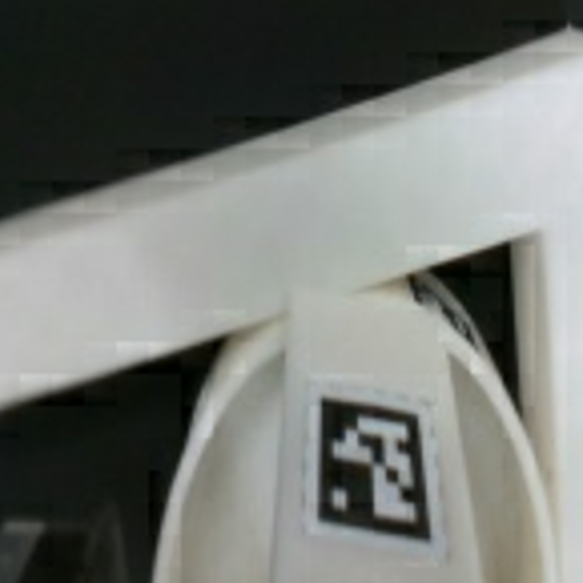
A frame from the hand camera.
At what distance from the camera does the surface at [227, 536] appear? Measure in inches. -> Its depth is about 7.1 in.
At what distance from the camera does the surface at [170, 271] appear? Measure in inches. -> Its depth is about 5.8 in.
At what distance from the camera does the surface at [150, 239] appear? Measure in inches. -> Its depth is about 5.7 in.
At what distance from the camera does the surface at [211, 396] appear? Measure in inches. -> Its depth is about 6.2 in.
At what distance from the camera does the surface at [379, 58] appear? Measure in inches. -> Its depth is about 6.6 in.
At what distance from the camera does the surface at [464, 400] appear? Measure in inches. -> Its depth is about 6.3 in.
